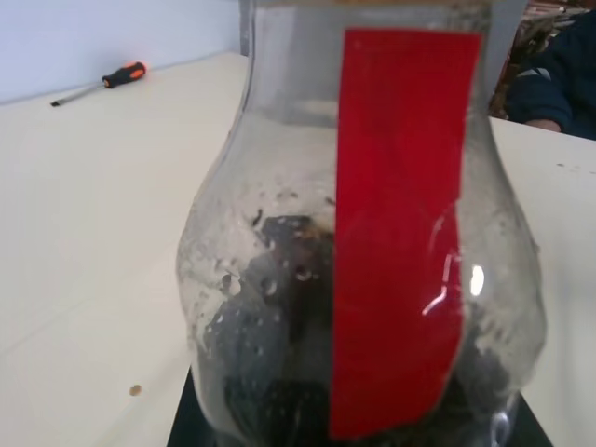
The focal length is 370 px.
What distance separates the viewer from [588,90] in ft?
2.621

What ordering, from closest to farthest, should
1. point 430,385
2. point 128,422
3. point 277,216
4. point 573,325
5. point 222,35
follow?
point 430,385, point 277,216, point 128,422, point 573,325, point 222,35

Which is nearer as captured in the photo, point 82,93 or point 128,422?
point 128,422

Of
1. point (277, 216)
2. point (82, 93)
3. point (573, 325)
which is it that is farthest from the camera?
point (82, 93)

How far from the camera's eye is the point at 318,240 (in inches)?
3.72

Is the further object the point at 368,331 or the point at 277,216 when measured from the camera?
the point at 277,216

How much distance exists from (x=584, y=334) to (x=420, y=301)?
23.7 centimetres

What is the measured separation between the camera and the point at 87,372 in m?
0.207

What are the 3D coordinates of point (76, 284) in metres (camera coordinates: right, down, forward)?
(-0.154, 0.042, 0.258)

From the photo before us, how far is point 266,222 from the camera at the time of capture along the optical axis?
11.4 centimetres

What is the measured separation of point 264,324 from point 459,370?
4.3cm

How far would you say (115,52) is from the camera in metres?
0.607

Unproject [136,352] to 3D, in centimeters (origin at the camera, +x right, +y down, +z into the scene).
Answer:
(-9.5, 7.6, 21.9)

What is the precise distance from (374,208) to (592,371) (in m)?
0.230

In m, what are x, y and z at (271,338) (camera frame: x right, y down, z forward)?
(-0.005, 0.024, 0.077)

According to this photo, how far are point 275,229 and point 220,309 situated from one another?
0.090ft

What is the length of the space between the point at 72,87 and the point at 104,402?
0.553m

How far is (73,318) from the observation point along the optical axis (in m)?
0.235

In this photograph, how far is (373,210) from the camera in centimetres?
8.5

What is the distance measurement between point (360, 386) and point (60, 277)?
0.264 metres

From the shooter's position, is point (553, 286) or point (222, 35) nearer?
point (553, 286)

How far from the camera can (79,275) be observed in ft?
0.870

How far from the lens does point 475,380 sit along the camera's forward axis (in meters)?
0.082
